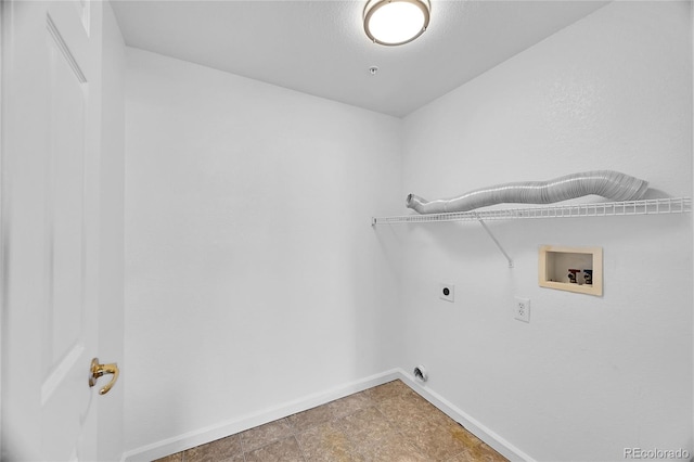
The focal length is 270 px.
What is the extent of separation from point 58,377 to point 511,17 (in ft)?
7.00

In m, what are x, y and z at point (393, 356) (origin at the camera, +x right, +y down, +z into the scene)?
(0.43, 1.16, 2.53)

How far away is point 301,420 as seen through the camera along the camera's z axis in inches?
77.6

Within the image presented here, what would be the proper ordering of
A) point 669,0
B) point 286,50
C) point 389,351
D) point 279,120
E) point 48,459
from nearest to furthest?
point 48,459, point 669,0, point 286,50, point 279,120, point 389,351

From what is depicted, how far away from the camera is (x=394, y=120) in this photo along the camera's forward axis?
2.58 meters

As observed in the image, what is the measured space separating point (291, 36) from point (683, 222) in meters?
2.02

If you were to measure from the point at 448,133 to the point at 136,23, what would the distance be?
206 cm

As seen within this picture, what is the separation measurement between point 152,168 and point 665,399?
2.77m

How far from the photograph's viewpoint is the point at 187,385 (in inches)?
67.9

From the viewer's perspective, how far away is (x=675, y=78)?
1117 millimetres

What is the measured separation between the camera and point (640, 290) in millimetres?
1191

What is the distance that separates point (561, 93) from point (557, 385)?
1.56 m

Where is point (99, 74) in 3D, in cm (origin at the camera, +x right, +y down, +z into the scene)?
(-71, -45, 78)

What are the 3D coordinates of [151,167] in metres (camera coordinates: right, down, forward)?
(-1.18, -0.38, 1.65)

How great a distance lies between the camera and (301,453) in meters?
1.67

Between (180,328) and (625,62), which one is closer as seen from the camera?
(625,62)

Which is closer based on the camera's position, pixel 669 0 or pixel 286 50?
pixel 669 0

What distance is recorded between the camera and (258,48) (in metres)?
1.64

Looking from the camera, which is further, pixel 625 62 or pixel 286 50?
pixel 286 50

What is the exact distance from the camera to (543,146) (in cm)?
153

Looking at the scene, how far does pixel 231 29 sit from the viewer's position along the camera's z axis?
4.87 feet

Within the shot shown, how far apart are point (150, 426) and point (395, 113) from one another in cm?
291

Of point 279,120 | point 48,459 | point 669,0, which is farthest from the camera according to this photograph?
point 279,120
